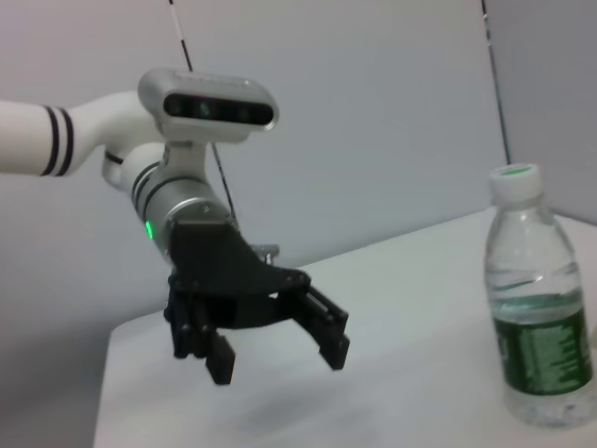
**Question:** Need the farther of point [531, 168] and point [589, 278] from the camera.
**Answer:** point [589, 278]

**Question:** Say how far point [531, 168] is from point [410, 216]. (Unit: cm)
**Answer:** about 52.9 centimeters

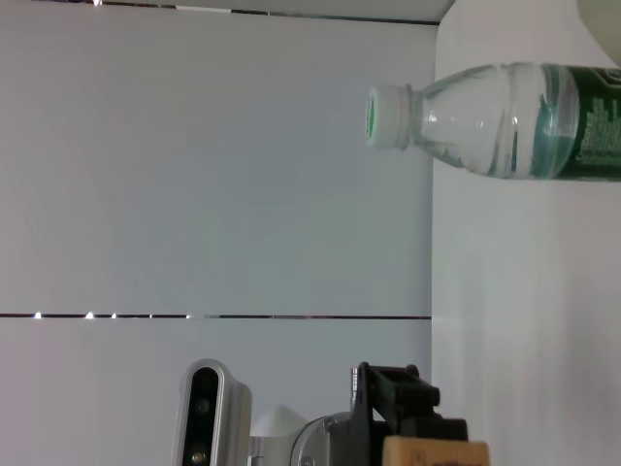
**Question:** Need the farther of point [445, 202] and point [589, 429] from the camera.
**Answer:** point [445, 202]

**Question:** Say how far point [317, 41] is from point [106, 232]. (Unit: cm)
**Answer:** about 37.4 centimeters

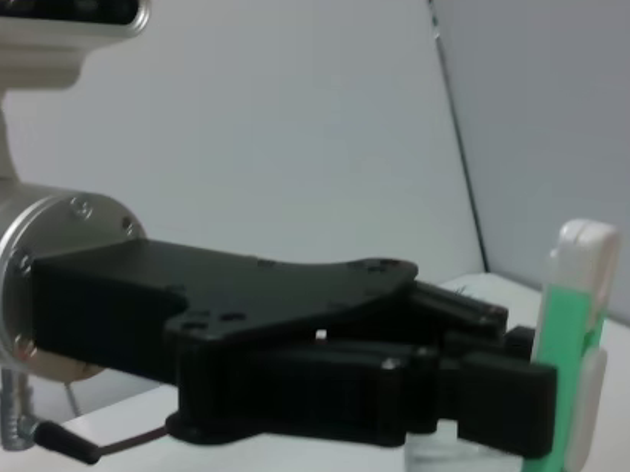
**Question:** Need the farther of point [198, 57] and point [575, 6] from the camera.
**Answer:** point [198, 57]

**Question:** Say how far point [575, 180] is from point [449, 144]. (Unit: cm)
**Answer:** about 17.8 centimeters

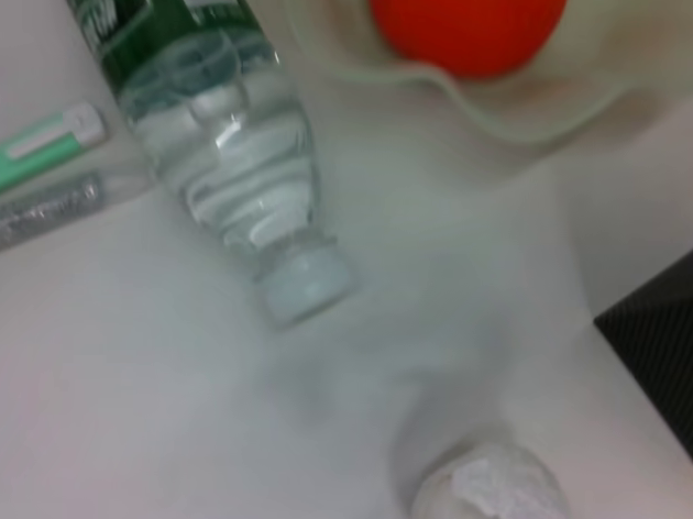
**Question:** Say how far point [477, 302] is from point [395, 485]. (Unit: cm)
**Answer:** about 7.9 centimeters

